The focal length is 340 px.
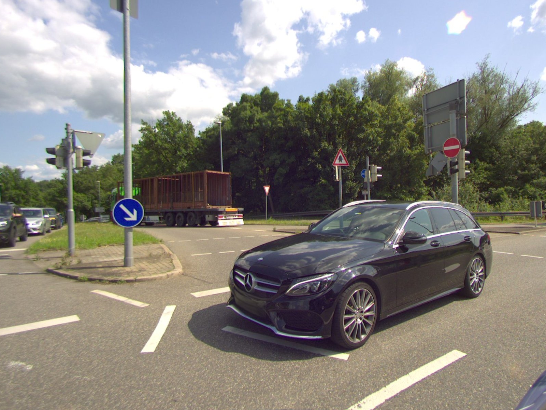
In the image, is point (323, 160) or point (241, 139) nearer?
point (323, 160)

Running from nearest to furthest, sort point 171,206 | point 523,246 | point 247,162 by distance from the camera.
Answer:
point 523,246 → point 171,206 → point 247,162

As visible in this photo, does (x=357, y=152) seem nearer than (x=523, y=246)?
No

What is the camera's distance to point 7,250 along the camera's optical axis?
456 inches

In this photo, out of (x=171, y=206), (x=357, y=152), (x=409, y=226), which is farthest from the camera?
(x=357, y=152)

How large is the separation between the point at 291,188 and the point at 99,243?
23266mm

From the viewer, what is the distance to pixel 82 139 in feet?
32.4

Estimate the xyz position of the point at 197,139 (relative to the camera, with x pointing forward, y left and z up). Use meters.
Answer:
(36.50, 8.06, 6.72)

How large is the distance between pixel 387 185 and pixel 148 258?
1240 inches

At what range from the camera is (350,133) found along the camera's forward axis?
103 ft

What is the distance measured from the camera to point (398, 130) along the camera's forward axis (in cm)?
2960

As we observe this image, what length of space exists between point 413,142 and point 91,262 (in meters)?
28.2

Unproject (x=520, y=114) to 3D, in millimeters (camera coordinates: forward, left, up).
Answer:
(44953, -33854, 11916)

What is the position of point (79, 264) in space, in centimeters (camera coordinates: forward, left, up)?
(774, 431, -129)

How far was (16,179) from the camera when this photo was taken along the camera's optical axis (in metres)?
79.3

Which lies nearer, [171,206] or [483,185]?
[171,206]

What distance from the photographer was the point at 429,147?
13.7 meters

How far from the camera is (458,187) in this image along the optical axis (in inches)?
1231

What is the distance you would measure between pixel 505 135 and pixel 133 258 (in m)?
49.8

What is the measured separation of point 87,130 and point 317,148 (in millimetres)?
22042

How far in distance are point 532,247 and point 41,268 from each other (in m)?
13.2

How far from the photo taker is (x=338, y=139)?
98.0ft

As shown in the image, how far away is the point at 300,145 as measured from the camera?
3219 cm
